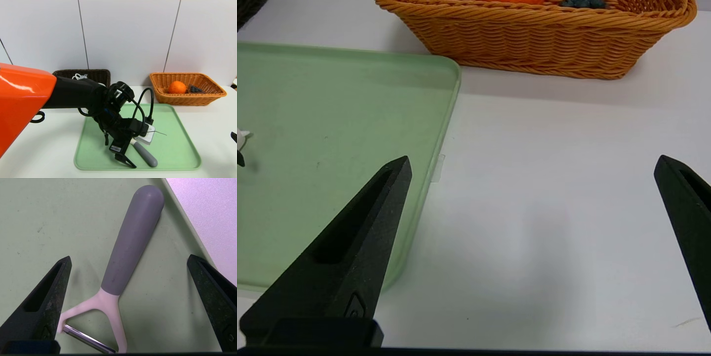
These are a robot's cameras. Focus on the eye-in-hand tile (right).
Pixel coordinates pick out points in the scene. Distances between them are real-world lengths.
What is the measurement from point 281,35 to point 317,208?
29.6cm

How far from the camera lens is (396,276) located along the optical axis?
0.235 meters

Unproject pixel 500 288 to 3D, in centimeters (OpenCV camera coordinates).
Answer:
(1.8, 7.7, 22.3)

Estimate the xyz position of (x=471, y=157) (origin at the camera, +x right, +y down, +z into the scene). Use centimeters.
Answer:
(-0.1, -1.9, 29.8)

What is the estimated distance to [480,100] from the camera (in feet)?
1.128

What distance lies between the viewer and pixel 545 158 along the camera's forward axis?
0.952 ft

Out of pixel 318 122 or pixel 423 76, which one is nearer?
pixel 318 122

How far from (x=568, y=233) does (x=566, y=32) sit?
0.183 metres

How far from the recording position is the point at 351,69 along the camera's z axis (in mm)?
385

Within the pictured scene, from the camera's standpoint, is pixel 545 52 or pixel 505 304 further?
pixel 545 52

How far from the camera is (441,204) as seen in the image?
269 mm

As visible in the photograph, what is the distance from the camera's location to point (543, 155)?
0.961 ft

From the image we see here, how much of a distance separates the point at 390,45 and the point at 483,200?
0.261 metres

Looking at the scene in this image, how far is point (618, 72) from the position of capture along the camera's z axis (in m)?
0.334

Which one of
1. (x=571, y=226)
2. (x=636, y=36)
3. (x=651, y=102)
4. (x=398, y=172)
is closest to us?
(x=398, y=172)

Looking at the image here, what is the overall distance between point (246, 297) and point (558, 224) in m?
0.229

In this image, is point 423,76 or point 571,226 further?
point 423,76

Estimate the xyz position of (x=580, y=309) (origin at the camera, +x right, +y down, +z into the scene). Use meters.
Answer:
(0.072, 0.088, 0.209)

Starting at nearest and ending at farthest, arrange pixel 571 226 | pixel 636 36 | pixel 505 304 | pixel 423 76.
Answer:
pixel 505 304
pixel 571 226
pixel 636 36
pixel 423 76

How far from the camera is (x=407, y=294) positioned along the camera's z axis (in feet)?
0.742

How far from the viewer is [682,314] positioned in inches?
7.88

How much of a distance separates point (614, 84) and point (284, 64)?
38.4 centimetres

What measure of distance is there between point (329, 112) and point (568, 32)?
0.251 metres
